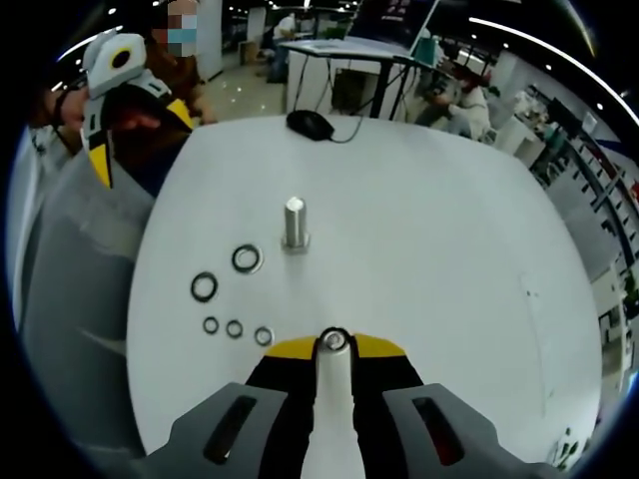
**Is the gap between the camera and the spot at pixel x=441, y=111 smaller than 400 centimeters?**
yep

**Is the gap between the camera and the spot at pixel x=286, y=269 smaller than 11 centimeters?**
nope

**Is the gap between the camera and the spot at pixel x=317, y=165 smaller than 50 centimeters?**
yep

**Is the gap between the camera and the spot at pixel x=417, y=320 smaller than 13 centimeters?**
nope

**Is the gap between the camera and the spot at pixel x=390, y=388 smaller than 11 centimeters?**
yep

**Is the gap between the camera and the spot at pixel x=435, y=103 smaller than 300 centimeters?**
yep

